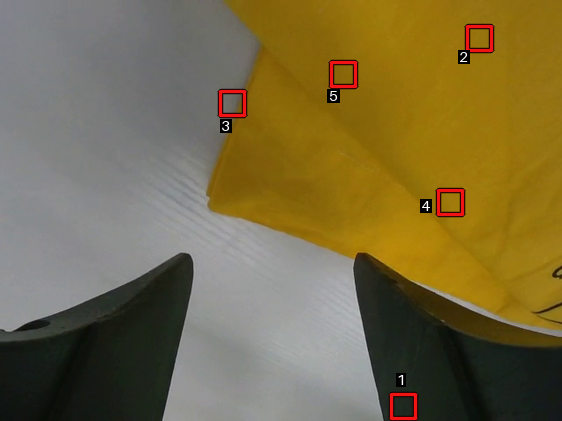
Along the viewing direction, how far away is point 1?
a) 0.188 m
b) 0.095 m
b) 0.095 m
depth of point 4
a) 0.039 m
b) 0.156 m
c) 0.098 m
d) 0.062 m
b) 0.156 m
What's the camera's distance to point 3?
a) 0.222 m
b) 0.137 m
b) 0.137 m
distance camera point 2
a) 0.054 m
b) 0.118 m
b) 0.118 m
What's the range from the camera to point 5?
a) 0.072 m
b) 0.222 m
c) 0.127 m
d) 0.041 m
c) 0.127 m
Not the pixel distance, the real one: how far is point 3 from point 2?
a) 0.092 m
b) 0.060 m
a) 0.092 m
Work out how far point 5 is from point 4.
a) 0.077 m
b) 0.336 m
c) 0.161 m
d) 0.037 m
a) 0.077 m
